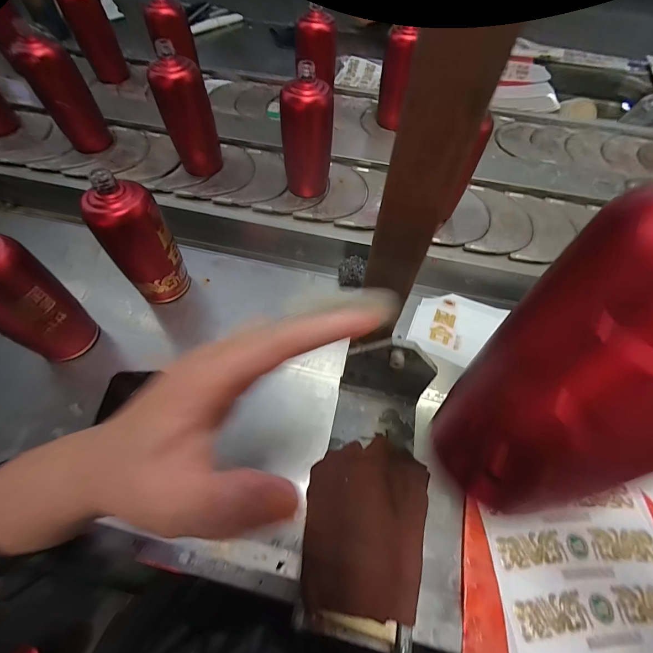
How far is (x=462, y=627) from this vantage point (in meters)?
0.295

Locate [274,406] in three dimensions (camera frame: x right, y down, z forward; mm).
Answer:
(-67, 104, 405)

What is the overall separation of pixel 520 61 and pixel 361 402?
3.588ft

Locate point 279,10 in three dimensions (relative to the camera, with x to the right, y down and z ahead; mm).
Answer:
(-175, -1188, 1195)

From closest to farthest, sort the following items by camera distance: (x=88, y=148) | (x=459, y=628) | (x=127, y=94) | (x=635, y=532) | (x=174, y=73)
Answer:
(x=459, y=628)
(x=635, y=532)
(x=174, y=73)
(x=88, y=148)
(x=127, y=94)

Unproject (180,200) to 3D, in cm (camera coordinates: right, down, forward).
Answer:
(-25.9, -22.3, 56.1)

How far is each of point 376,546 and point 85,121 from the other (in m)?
0.832

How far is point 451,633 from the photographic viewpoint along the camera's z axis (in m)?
0.293

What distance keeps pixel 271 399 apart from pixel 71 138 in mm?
658

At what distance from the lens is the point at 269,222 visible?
1.813ft

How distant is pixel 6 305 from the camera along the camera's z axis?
37.2 centimetres

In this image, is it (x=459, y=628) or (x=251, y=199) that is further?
(x=251, y=199)

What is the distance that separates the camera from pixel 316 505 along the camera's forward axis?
0.315 metres

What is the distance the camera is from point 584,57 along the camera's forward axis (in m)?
0.942

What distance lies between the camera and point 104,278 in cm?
52.3

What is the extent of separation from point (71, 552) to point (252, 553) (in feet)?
0.578

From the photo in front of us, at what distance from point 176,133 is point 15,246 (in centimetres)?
32.6

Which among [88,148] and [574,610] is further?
[88,148]

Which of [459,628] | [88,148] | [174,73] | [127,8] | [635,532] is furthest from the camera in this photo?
[127,8]

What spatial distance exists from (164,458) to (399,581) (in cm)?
27.3

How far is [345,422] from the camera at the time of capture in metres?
0.384

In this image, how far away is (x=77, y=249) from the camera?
0.539m
